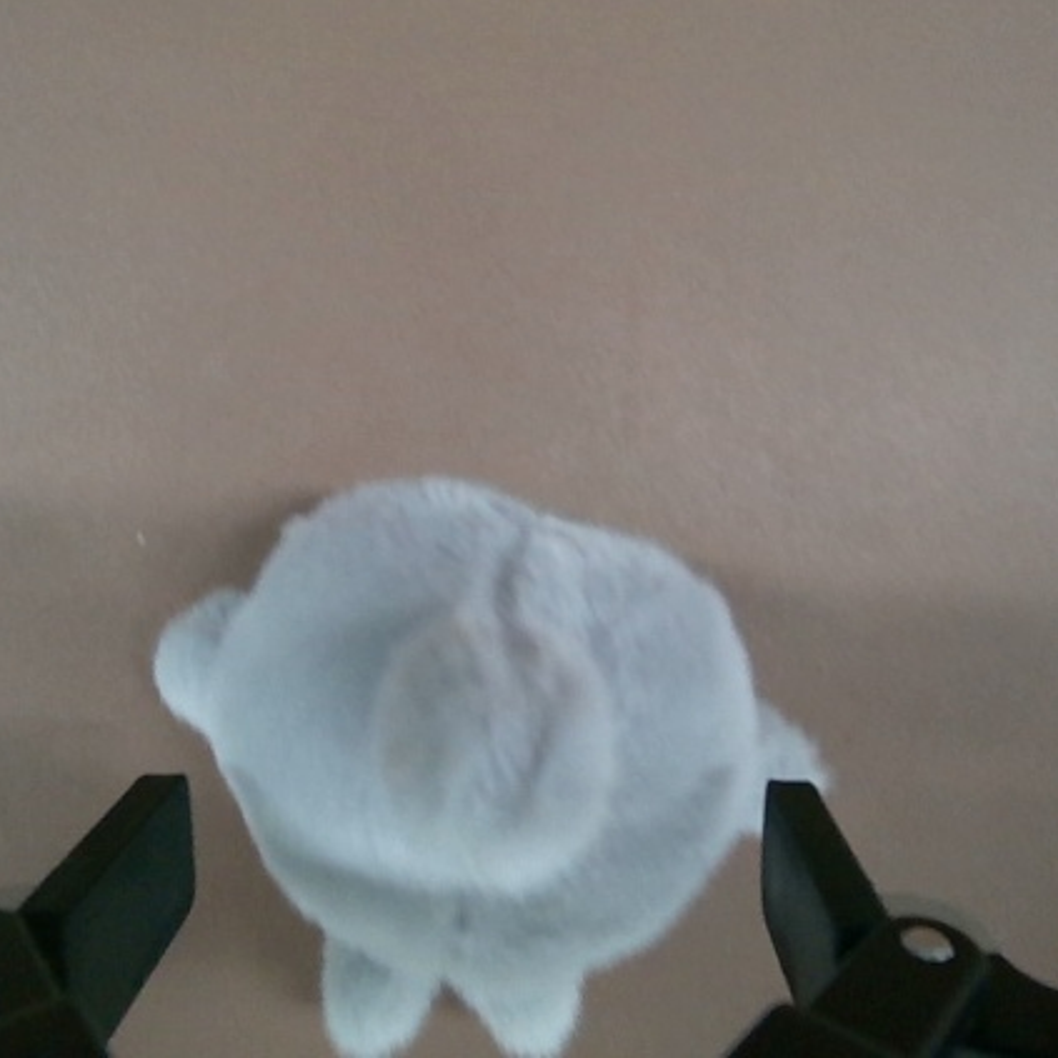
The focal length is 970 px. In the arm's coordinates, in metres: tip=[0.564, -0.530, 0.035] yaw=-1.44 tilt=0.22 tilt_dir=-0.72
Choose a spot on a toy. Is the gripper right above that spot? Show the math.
Toy: pixel (478, 734)
Going straight down, the gripper lands at: (473, 823)
Offset right in the picture ≈ 0.002 m
Offset up in the picture ≈ 0.016 m
Picture right, in the arm's axes = (cos(yaw), sin(yaw)) = (cos(-1.44), sin(-1.44)) = (0.130, -0.991)
Picture up, in the arm's axes = (-sin(yaw), cos(yaw)) = (0.991, 0.130)
Move = offset right · picture right + offset up · picture up = 0.002 · (0.130, -0.991) + 0.016 · (0.991, 0.130) = (0.016, 0.000) m
Target = tip + move = (0.564, -0.530) + (0.016, 0.000) = (0.580, -0.530) m
Distance to move = √(0.016² + 0.000²) = 0.016 m
Lined up (within 0.02 m)? 0.016 < 0.02, so yes
